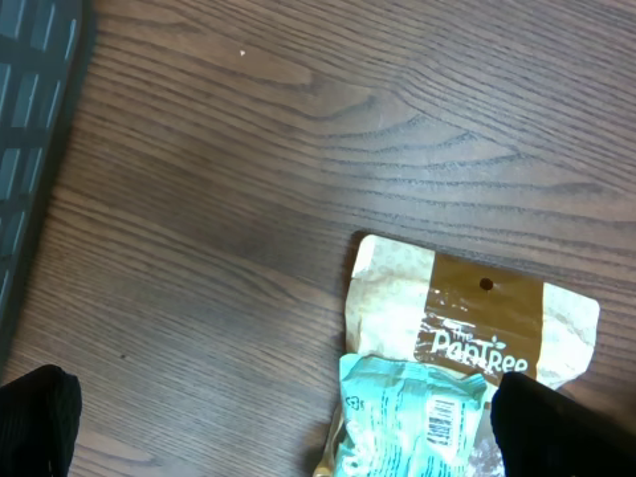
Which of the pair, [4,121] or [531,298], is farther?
[531,298]

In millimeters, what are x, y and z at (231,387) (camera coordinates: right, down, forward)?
(-60, 102, 290)

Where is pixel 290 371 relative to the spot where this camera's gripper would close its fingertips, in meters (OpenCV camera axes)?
(-0.009, 0.055, 0.194)

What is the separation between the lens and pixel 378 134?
0.864ft

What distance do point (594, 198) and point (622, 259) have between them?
43 mm

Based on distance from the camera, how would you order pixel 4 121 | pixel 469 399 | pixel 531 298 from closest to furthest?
pixel 4 121, pixel 469 399, pixel 531 298

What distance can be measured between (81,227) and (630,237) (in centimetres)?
34.4

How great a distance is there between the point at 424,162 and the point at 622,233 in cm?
12.9

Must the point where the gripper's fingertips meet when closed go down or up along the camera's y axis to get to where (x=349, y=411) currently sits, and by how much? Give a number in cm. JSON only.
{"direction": "down", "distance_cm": 6.8}

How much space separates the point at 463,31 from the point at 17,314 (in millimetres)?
338

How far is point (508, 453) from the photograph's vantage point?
9.4 cm

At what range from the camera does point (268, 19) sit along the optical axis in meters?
0.251

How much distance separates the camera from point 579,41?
258mm

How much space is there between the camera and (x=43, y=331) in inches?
11.03

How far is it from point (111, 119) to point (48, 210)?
0.073 m

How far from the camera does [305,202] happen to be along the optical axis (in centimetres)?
26.9

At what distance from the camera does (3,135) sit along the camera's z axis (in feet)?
0.576

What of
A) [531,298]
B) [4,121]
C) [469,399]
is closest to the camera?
[4,121]

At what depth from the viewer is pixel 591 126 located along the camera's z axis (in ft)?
0.872

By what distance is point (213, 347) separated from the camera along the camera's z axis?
0.284 m

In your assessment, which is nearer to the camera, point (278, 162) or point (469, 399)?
point (469, 399)

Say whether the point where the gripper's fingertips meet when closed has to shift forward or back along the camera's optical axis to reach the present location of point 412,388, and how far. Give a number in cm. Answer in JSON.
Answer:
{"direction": "forward", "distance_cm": 15.0}

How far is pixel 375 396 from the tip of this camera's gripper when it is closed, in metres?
0.169

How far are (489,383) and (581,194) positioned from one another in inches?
5.01

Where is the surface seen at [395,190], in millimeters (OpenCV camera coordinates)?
(47, -30, 269)

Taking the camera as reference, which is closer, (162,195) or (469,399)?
(469,399)

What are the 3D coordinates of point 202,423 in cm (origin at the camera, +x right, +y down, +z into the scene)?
(-8.1, 13.0, 29.4)
